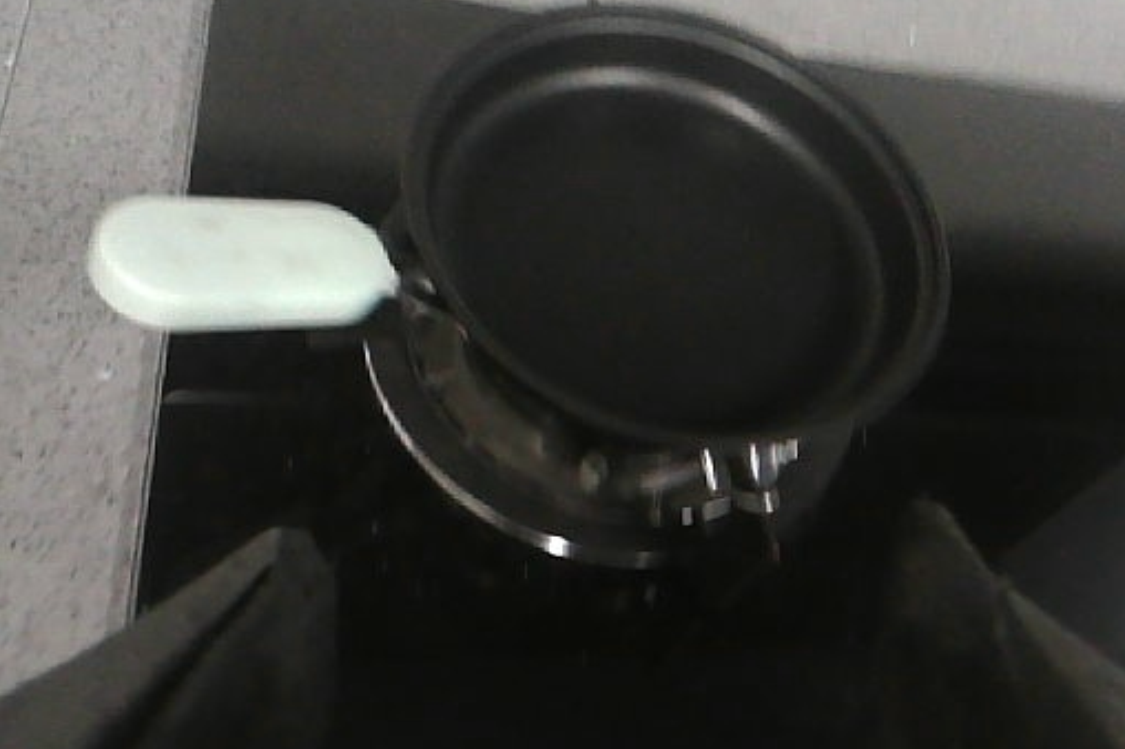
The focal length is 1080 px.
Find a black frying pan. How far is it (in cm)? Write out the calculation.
Pixel: (663, 224)
Edges: (441, 81), (910, 384)
Apparent span = sqrt((910 - 441)^2 + (384 - 81)^2) = 558 px
Physical span: about 16.3 cm
Distance from the camera = focal length * physical span / apparent span = 1080 * 16.3 / 558 = 31.5 cm
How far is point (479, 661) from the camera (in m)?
0.322
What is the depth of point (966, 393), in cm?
42.4
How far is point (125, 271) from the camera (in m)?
0.238
